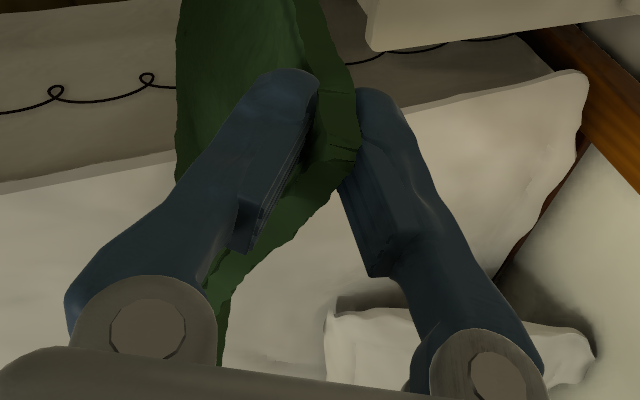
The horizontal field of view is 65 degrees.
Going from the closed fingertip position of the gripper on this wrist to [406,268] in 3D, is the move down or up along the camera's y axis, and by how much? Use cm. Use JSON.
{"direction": "down", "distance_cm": 3.4}

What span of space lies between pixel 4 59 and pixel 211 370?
718 mm

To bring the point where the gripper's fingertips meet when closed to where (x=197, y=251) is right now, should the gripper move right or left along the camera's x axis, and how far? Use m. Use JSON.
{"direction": "left", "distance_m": 0.020}

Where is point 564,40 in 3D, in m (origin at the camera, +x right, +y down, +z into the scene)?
(0.351, -0.229, 0.715)

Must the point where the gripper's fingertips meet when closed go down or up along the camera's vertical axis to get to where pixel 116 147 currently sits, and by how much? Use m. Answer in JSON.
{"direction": "up", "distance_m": 0.037}

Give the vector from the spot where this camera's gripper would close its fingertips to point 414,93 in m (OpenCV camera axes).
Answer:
(0.120, -0.115, 0.515)

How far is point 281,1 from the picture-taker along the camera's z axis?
0.133 meters

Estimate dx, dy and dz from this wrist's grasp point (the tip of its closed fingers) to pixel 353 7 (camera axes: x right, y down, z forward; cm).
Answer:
(5.1, -27.3, 63.9)

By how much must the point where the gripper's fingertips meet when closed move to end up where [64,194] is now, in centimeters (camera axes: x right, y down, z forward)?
(-24.4, 1.5, 35.4)

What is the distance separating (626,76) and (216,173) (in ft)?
2.430

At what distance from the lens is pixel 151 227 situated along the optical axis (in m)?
0.077

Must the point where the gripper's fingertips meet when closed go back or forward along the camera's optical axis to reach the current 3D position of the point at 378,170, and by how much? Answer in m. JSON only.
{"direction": "back", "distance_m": 0.021}

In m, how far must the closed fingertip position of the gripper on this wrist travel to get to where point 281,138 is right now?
0.026

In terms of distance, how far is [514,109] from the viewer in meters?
0.602

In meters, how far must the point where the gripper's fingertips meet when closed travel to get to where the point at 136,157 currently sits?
0.410

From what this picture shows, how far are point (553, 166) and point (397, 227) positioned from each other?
27.71 inches

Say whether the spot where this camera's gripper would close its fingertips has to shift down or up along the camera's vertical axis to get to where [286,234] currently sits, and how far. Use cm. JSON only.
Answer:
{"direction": "down", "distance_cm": 3.0}

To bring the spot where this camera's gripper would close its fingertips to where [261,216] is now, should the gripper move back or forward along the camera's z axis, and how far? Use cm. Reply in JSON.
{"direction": "back", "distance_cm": 3.3}

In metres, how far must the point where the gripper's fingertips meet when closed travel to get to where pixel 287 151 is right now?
0.028

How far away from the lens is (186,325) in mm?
66
